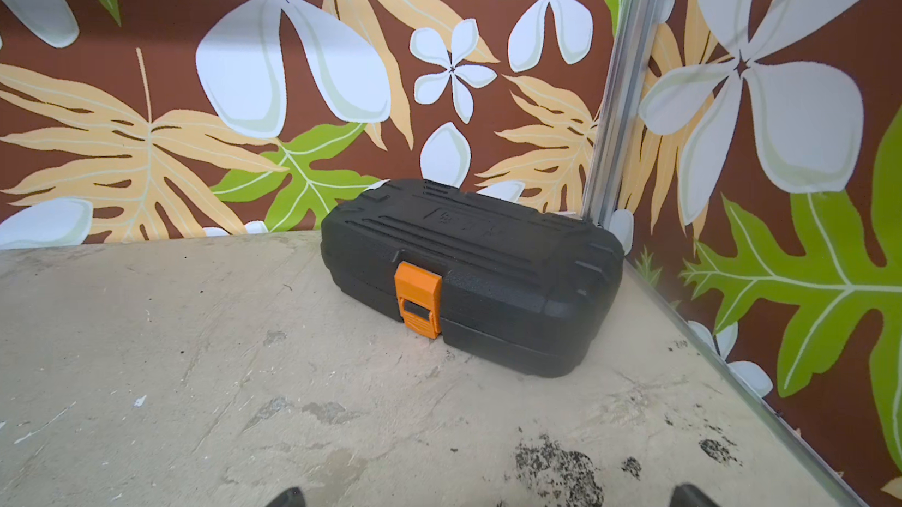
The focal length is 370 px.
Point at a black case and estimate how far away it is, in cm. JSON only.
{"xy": [471, 277], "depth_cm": 25.3}
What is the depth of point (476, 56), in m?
0.412
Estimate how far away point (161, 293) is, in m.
0.331
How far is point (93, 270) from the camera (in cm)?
35.4
